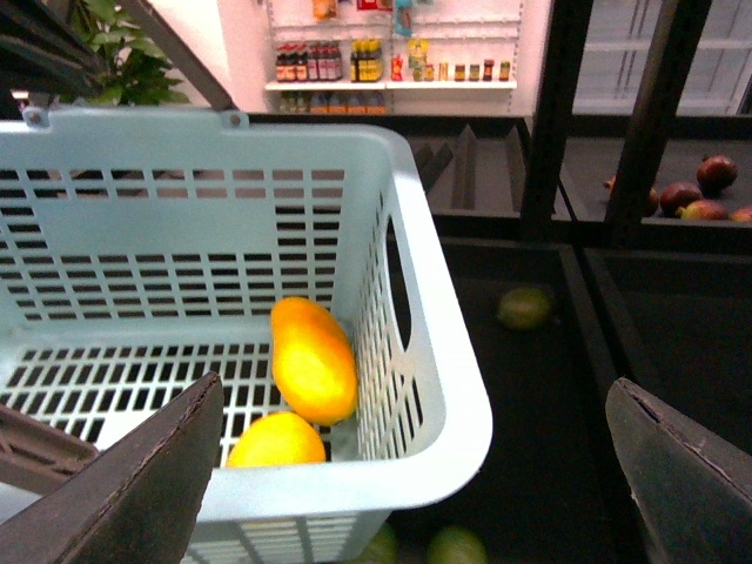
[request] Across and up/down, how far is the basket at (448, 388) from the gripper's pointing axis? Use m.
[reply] 0.019 right; 0.054 down
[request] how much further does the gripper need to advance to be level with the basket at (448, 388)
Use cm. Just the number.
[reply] 6.0
